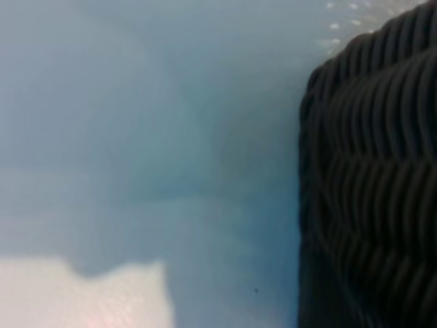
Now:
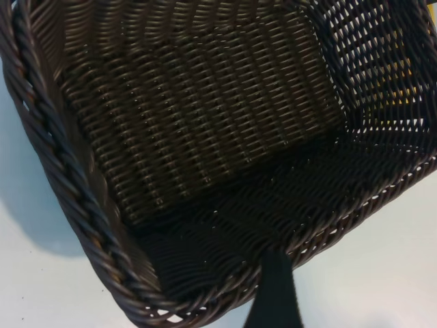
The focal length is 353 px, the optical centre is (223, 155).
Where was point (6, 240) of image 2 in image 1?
out of view
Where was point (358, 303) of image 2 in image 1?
out of view
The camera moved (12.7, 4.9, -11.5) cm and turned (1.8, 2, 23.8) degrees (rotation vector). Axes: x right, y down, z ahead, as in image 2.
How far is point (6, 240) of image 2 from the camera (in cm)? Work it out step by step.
In image 1: out of view, so can't triangulate
Depth ≈ 17.4 cm
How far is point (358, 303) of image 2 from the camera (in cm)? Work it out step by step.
In image 1: out of view, so can't triangulate
Depth ≈ 25.8 cm
